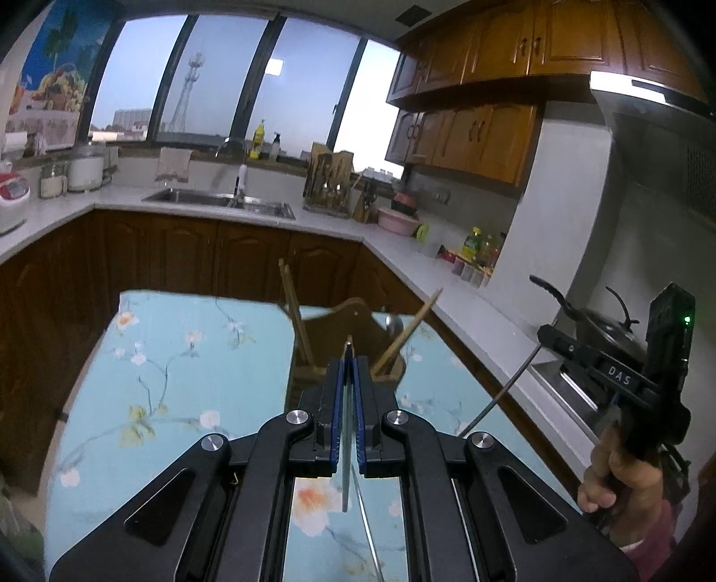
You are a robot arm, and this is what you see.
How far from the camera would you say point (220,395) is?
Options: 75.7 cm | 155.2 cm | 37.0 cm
37.0 cm
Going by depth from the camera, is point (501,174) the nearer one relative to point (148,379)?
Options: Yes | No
No
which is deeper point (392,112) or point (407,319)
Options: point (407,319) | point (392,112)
point (392,112)
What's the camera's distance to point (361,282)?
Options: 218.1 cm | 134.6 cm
134.6 cm
